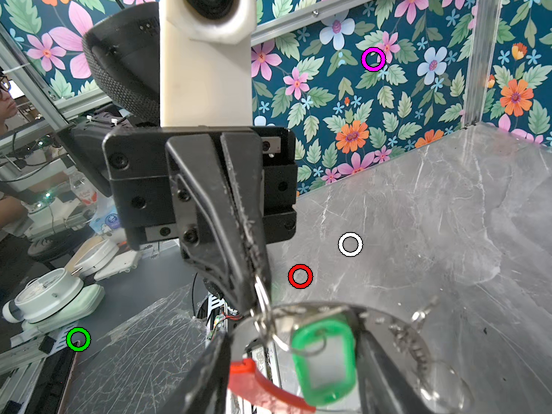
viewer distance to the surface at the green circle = 59 centimetres.
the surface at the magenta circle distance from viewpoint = 62 centimetres.
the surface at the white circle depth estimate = 53 centimetres.
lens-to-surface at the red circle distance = 52 centimetres.
